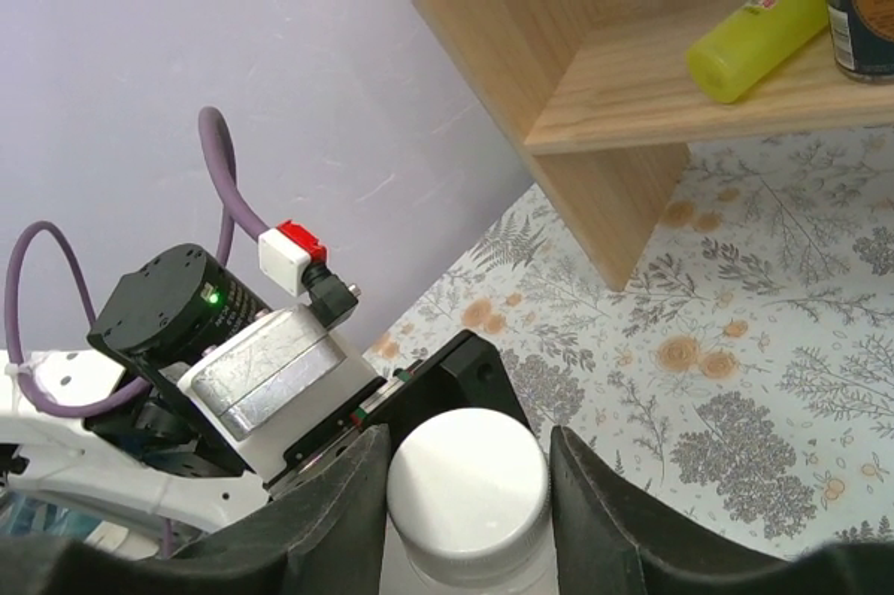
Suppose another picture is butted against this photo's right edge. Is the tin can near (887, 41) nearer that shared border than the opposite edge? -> Yes
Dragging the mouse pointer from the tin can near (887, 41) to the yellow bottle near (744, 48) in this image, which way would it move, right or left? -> Left
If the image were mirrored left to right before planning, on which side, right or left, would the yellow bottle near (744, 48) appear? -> Left
